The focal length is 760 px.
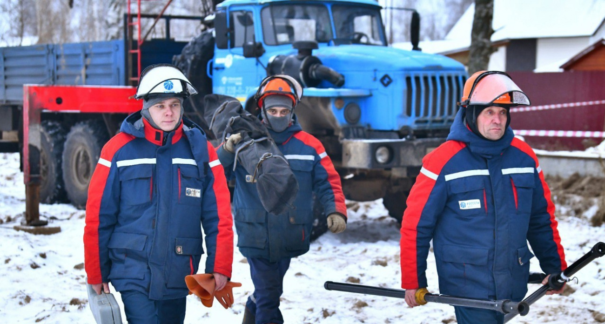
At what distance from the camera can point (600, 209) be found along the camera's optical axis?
28.5 ft

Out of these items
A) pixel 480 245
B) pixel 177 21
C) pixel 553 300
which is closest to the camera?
pixel 480 245

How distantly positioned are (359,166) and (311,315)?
84.9 inches

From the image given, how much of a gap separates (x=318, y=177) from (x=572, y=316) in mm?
2221

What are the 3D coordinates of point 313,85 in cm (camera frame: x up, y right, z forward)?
(81, 12, 807)

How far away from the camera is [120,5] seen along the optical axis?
1800cm

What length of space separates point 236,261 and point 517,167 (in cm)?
411

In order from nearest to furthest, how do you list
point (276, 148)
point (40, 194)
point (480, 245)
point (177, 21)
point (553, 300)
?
1. point (480, 245)
2. point (276, 148)
3. point (553, 300)
4. point (40, 194)
5. point (177, 21)

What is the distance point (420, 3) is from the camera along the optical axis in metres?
67.8

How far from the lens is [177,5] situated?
2741cm

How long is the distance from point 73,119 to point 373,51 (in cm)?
492

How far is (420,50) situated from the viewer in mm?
9375

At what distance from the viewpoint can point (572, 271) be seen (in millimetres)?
3459

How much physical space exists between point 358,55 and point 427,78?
780 mm

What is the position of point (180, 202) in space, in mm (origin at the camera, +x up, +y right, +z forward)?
(-196, -595, 3686)

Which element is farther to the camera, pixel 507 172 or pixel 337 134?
pixel 337 134

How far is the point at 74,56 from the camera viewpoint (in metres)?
11.5

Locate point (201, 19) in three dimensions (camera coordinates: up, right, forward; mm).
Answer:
(2019, -1438, 10750)

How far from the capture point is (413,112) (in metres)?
7.96

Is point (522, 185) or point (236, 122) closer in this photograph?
point (522, 185)

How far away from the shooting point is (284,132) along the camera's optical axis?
4.98 metres

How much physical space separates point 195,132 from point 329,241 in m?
4.66

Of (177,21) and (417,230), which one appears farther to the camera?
(177,21)
